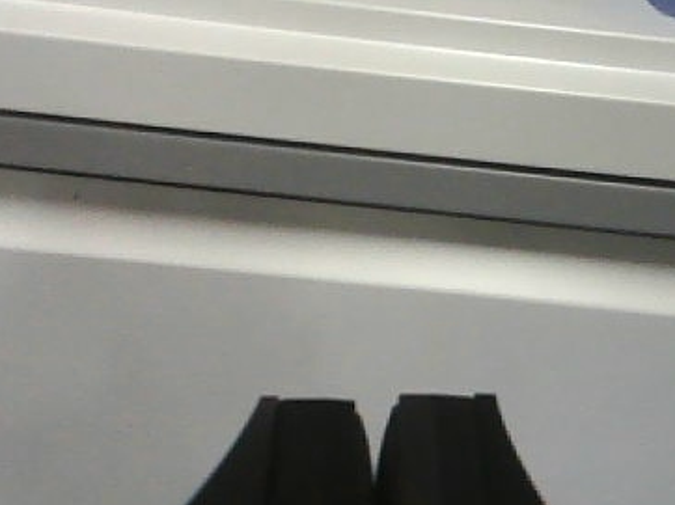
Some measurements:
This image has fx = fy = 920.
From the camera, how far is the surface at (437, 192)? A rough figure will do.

273 mm

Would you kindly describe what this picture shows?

It shows a close view of pale, smooth surfaces with a slightly slanted grey band and thin dark lines running across, and two gripper fingertips at the bottom edge.

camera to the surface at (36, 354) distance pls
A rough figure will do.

309 mm

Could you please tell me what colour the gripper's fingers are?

The gripper's fingers are black.

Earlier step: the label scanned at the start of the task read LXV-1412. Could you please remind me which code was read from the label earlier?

LXV-1412

